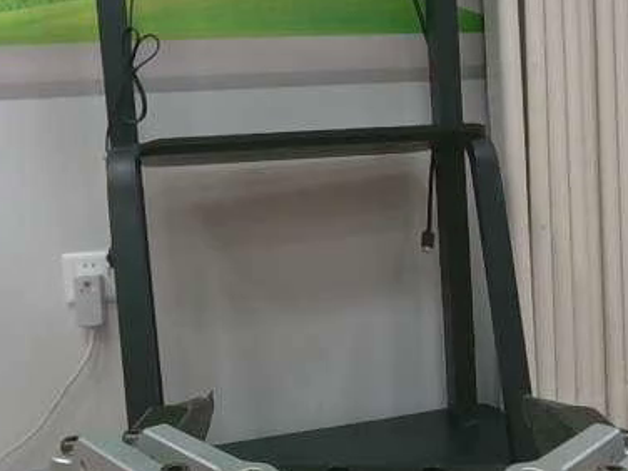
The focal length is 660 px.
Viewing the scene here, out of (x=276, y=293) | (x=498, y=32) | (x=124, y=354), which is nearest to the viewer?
(x=124, y=354)

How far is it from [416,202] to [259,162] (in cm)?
29.9

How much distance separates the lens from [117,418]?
1.140 meters

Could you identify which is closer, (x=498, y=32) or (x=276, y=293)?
(x=498, y=32)

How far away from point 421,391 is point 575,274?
0.360m

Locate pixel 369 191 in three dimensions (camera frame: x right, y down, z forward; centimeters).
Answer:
(10.3, -7.9, 119.6)

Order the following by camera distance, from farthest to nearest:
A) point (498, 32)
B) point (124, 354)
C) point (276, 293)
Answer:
point (276, 293) → point (498, 32) → point (124, 354)

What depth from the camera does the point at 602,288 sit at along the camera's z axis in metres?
1.132

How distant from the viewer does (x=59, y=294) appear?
111.1 cm

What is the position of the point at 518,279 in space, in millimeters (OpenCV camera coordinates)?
(348, 76, 1097)

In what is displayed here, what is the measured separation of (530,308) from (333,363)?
1.204 ft

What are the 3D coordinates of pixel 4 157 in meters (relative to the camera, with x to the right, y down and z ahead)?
(-0.503, -0.125, 1.083)

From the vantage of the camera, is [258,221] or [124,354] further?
[258,221]

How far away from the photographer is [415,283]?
122.3 cm

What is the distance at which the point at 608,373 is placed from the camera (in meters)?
1.135

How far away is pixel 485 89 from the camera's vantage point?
1.207 metres

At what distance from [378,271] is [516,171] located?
1.003ft

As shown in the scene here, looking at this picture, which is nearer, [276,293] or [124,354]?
[124,354]

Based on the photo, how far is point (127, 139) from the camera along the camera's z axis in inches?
38.39

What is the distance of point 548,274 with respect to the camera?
1.100 metres

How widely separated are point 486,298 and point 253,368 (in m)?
0.435

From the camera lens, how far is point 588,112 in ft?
3.612

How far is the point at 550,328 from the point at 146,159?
28.19 inches
